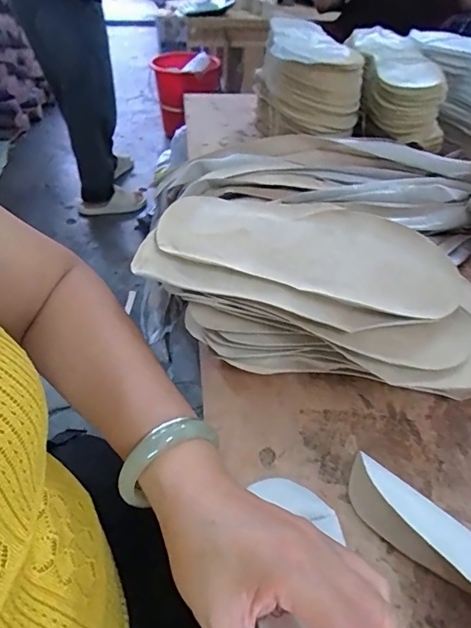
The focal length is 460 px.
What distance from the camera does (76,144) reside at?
168.8 centimetres

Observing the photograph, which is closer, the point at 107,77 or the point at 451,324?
the point at 451,324

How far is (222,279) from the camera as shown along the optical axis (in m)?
0.37

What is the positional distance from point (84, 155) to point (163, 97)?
81.2 centimetres

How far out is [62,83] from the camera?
1561 mm

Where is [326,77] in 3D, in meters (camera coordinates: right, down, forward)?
(0.110, -0.285, 0.555)

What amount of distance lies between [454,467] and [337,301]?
14.9 centimetres

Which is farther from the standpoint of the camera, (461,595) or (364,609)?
(461,595)

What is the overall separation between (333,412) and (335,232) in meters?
0.15

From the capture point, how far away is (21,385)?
0.759ft

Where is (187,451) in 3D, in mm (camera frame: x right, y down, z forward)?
(-30, 84, 283)

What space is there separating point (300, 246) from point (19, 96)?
244.6 cm

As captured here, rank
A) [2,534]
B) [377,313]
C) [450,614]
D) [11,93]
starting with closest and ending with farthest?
[2,534], [450,614], [377,313], [11,93]

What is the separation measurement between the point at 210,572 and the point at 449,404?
0.803ft

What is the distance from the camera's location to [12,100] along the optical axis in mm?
2239

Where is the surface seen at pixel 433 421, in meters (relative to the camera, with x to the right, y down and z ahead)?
(0.157, 0.086, 0.366)

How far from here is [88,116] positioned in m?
1.59

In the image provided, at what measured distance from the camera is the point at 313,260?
37.3cm

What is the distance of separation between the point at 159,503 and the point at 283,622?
0.09 metres

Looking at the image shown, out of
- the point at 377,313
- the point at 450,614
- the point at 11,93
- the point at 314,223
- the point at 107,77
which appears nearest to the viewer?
the point at 450,614

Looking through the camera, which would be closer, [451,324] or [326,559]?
[326,559]

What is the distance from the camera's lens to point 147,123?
2668mm

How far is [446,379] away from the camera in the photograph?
1.015 feet
